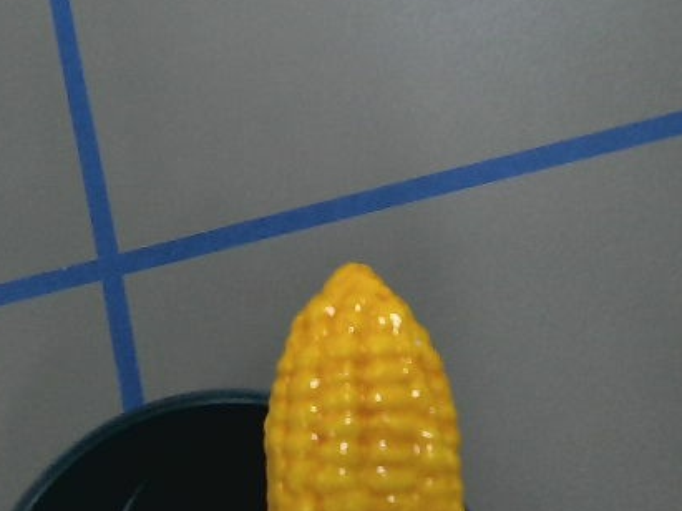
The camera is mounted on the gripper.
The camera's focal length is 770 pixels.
### I'm wondering how far the spot at pixel (467, 156) is from the spot at pixel (261, 339).
a) 19.7 centimetres
b) 11.8 centimetres
b

### Estimate the camera's range to the spot at pixel (649, 430).
a) 31.0 centimetres
b) 61.9 centimetres
a

### How far does the camera sit from the spot at pixel (261, 339)?
a) 47.8 centimetres
b) 32.8 centimetres
b

